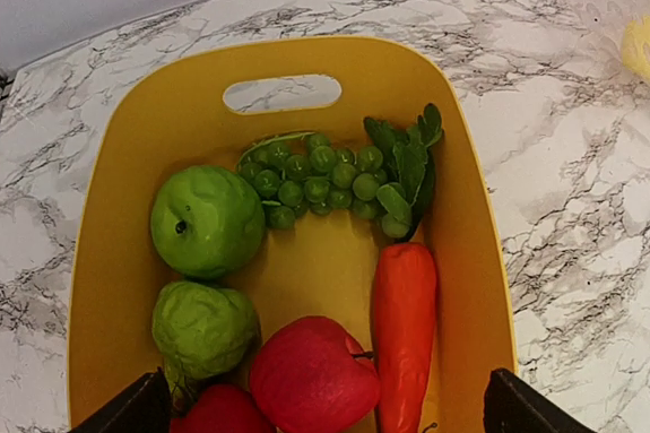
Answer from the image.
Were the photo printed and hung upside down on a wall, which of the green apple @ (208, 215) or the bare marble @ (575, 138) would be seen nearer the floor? The bare marble
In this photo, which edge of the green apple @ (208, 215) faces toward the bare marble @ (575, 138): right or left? Right
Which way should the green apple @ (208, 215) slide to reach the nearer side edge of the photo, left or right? Left
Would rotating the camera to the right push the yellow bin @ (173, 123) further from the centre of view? Yes
